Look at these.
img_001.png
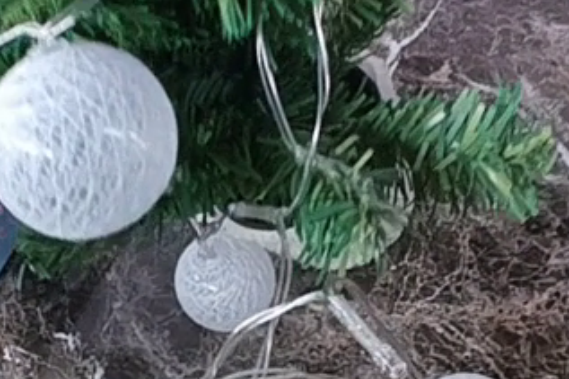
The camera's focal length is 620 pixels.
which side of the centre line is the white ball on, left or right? left
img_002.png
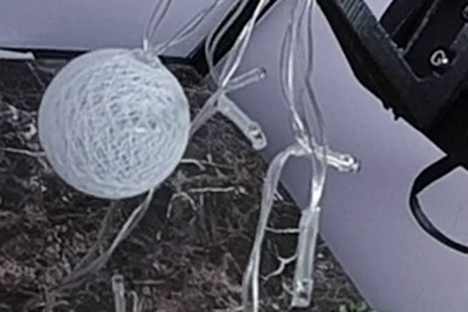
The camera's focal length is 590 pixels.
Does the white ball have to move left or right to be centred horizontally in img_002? right
